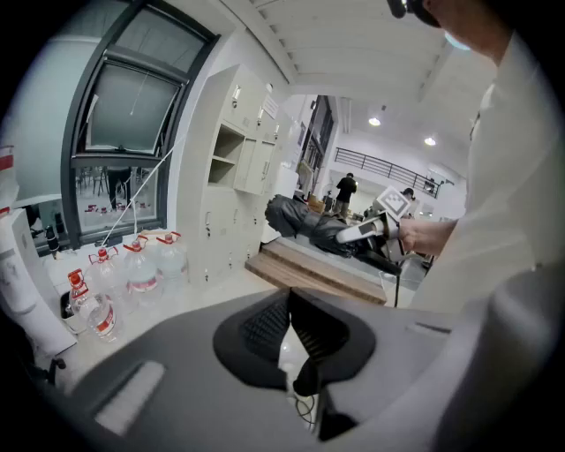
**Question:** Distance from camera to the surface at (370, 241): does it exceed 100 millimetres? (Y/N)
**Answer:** Y.

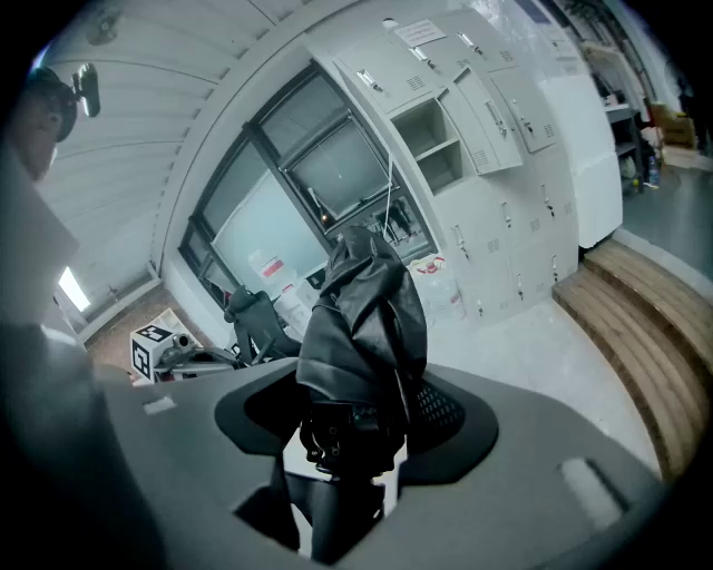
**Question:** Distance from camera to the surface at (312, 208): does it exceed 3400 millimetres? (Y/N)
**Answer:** N.

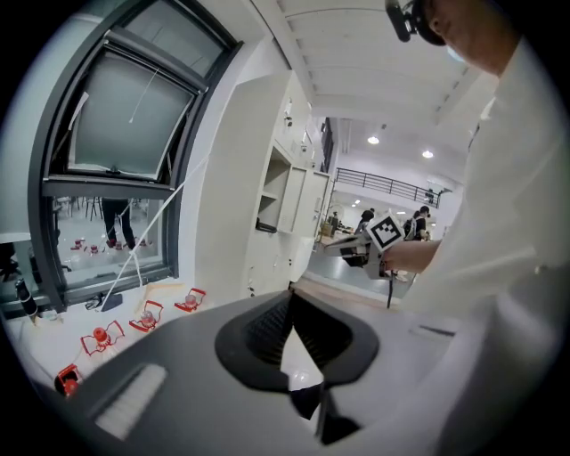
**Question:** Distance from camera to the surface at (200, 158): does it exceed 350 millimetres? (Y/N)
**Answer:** Y.

